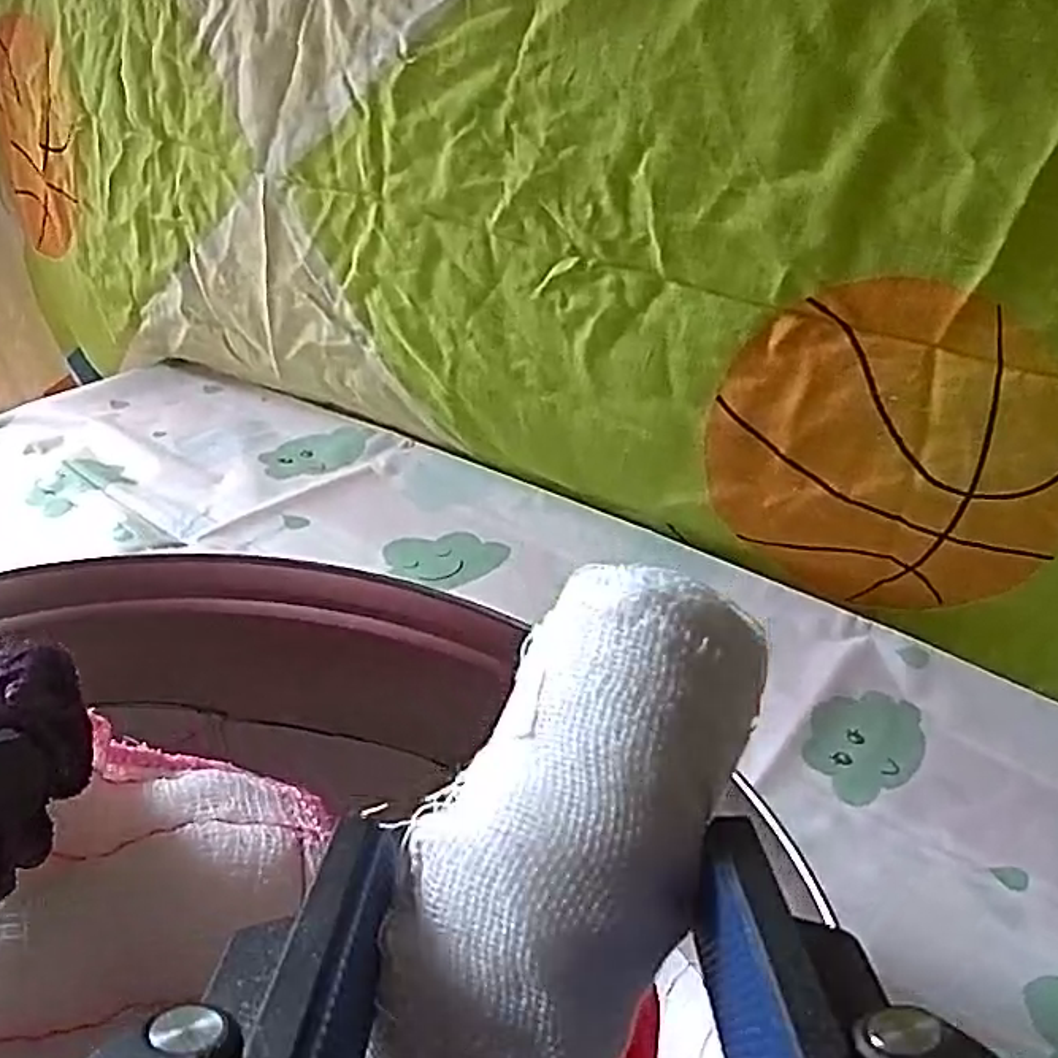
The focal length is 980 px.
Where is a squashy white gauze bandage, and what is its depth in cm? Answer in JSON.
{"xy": [538, 914], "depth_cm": 9.8}
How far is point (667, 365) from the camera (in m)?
0.37
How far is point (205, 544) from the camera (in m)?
0.40
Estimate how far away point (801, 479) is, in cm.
36.7
